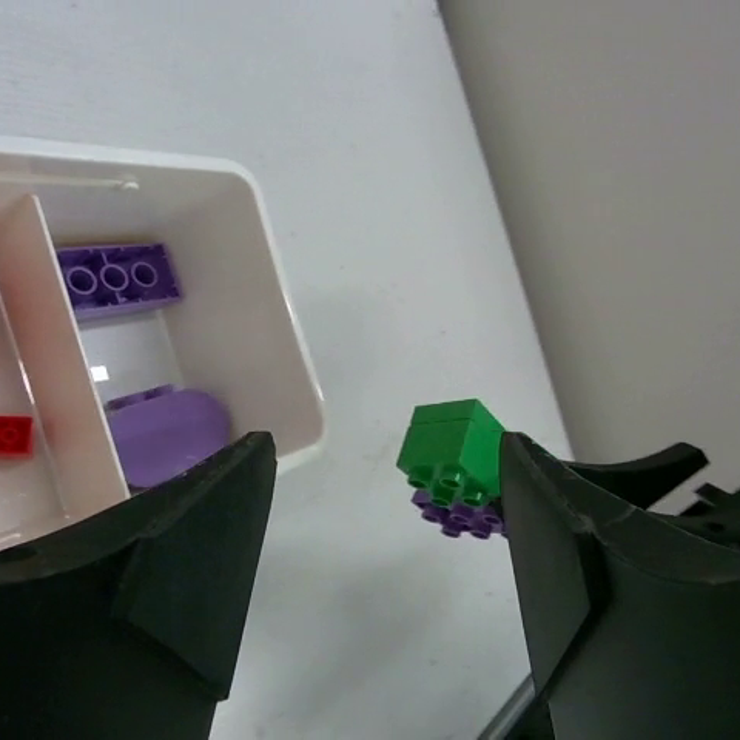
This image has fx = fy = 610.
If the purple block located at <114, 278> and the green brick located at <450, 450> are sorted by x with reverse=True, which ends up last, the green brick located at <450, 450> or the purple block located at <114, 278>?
the purple block
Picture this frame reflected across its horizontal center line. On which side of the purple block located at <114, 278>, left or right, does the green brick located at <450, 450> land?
right
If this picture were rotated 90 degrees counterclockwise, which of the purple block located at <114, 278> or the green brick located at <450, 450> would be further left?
the purple block
